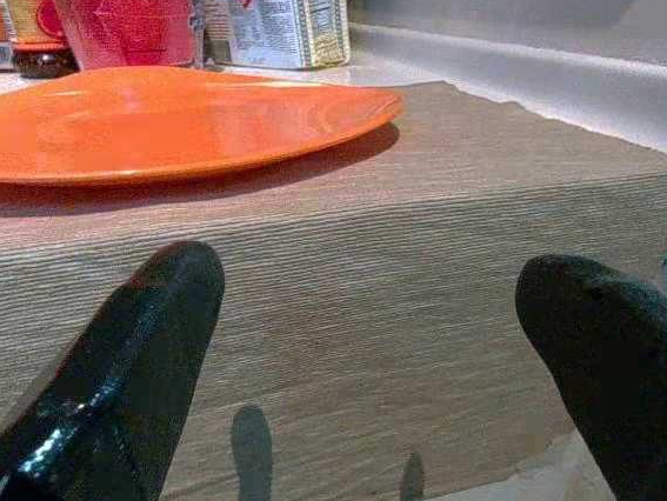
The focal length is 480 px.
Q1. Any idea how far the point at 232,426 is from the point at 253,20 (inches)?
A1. Approx. 16.2 in

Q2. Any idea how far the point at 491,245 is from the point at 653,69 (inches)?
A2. Approx. 5.8 in

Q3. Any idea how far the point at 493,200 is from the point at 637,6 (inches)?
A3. Approx. 6.5 in

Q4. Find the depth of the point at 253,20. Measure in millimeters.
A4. Approx. 478 mm

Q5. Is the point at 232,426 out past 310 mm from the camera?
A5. Nope

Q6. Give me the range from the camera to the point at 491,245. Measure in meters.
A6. Approx. 0.192 m

